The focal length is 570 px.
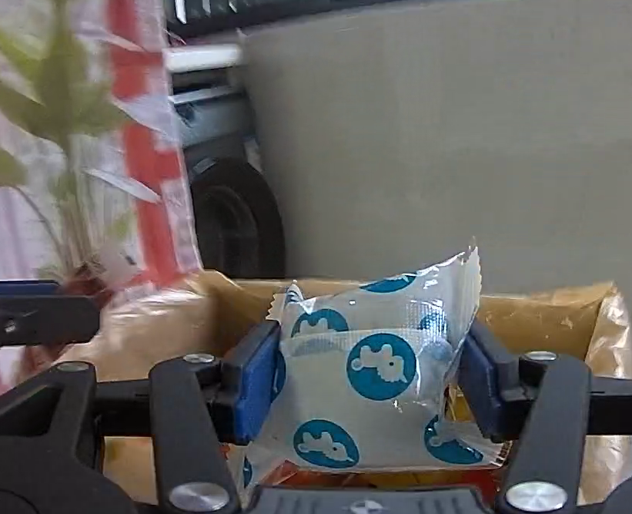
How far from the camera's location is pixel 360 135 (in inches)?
56.02

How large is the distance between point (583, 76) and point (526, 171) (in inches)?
10.46

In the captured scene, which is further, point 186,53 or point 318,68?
point 318,68

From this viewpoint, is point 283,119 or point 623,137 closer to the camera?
point 623,137

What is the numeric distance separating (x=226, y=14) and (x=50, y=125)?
107.9 cm

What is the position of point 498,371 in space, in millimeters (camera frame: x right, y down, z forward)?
(32, 21, 99)

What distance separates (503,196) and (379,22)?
1.716ft

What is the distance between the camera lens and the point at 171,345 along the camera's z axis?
15.61 inches

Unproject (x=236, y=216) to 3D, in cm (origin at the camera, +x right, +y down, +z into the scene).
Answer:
(-19.7, -9.7, 141.7)

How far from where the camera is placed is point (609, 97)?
1.151 metres

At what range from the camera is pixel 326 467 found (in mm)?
126

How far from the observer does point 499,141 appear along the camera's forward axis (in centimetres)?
128.9

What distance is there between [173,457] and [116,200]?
754 millimetres

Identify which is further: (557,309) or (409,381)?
(557,309)

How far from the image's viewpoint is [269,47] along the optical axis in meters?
1.453

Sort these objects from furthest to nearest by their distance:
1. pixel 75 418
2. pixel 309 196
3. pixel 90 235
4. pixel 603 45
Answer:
pixel 309 196, pixel 603 45, pixel 90 235, pixel 75 418

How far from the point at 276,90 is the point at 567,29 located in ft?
2.491

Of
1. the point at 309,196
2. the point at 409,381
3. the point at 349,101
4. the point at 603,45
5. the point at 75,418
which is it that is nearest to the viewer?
the point at 75,418

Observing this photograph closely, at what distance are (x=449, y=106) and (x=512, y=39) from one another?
223 millimetres

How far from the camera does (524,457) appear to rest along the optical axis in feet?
0.217

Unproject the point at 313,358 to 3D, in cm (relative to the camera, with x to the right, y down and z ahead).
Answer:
(-0.1, 2.3, 12.7)

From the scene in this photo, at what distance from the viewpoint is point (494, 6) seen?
1.191 meters

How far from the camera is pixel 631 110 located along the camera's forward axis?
113.9cm
